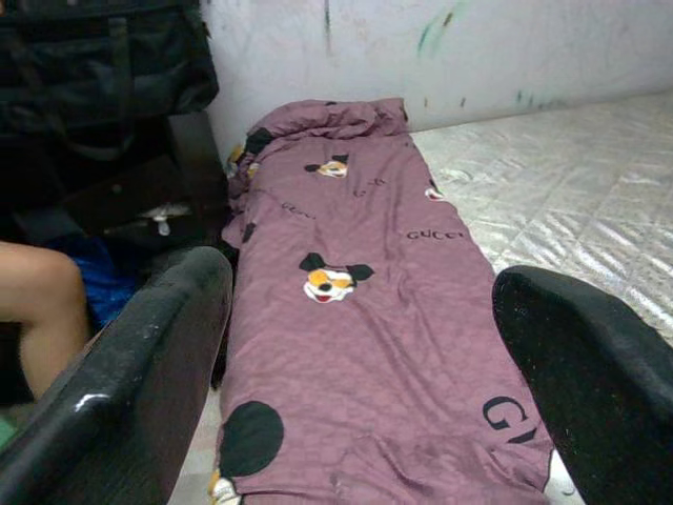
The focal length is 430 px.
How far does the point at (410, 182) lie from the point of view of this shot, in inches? ~38.0 inches
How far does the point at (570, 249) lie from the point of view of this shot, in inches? ~28.6 inches
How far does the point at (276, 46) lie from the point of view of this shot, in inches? ~47.7 inches
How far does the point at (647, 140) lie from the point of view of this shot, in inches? ~42.1 inches
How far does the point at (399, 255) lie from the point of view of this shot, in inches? ~29.3 inches
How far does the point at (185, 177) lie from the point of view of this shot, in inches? ~39.3 inches
